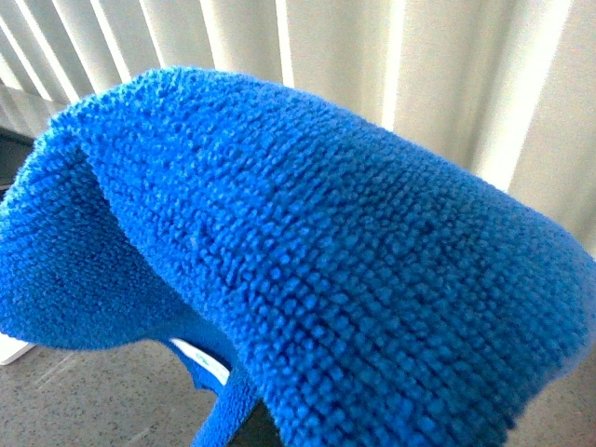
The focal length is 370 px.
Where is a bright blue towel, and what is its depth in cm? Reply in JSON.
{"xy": [379, 295], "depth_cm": 5.6}
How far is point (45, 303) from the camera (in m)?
0.080
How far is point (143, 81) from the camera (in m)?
0.073
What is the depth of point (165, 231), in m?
0.064
